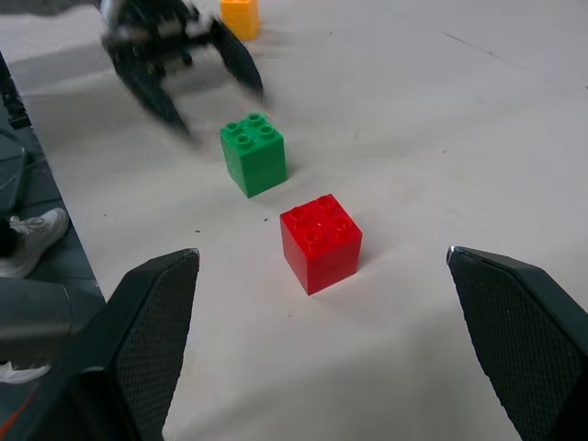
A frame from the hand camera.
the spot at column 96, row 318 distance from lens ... 6.3 centimetres
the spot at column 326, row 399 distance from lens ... 15.0 centimetres
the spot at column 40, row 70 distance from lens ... 35.5 centimetres
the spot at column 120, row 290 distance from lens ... 7.0 centimetres
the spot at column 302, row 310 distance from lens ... 18.1 centimetres
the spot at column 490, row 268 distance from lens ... 8.1 centimetres
